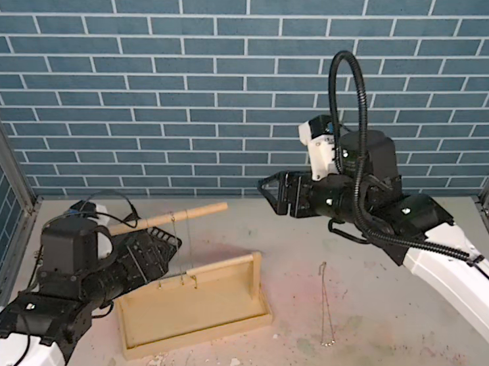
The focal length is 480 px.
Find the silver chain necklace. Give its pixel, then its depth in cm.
(327, 329), 99.9 cm
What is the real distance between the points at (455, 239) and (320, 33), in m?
0.56
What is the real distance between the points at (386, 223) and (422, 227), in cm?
4.1
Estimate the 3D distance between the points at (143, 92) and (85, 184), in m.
0.34
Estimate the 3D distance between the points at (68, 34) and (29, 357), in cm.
69.8
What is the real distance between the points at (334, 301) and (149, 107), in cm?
58.5
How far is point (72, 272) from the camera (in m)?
0.57
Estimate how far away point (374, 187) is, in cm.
59.5
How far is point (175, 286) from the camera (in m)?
1.05
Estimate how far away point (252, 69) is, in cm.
99.2
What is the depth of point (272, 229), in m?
1.18
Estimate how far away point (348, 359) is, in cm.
96.2
